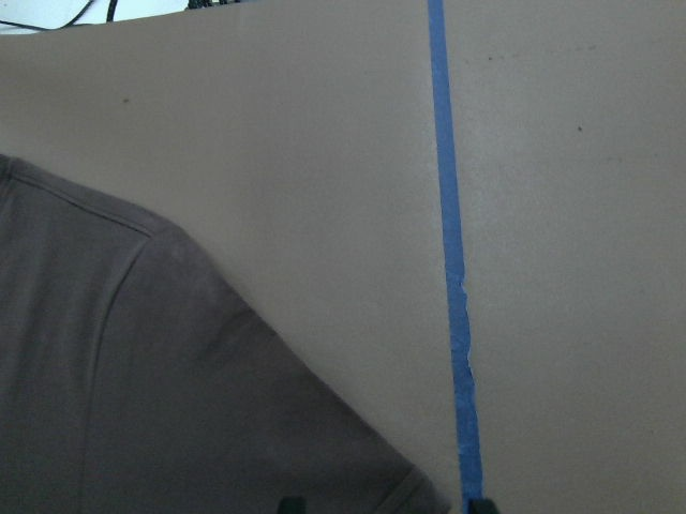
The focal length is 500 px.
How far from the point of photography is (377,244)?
0.273m

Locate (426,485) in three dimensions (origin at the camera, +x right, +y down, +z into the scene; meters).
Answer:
(0.037, 0.104, 0.224)

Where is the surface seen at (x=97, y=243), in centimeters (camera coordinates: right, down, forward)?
(-15.0, -0.7, 30.0)

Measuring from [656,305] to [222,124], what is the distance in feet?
0.877

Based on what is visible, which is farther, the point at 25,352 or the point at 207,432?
the point at 25,352

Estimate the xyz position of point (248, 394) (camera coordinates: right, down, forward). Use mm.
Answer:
(-49, 71, 252)

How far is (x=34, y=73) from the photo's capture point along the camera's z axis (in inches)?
14.39

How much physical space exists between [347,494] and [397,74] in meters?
0.244

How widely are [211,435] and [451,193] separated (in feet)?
0.592

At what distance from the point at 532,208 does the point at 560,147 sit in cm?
4.2

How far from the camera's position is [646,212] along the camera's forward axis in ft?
0.846

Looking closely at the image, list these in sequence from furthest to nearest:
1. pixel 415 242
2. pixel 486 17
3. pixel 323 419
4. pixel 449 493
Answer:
pixel 486 17 > pixel 415 242 > pixel 323 419 > pixel 449 493

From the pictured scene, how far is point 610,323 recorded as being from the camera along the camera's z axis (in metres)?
0.240

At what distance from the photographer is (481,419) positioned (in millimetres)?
232

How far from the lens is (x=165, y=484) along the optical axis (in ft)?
0.794

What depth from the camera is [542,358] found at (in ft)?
0.782

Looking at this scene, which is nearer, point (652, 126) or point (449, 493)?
point (449, 493)

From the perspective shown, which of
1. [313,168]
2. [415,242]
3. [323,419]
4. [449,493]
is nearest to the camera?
[449,493]

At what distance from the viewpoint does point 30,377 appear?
0.274m

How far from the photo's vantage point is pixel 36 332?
0.283m

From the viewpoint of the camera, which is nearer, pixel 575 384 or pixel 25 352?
pixel 575 384

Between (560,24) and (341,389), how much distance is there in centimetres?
26.1

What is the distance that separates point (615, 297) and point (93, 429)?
0.274 metres
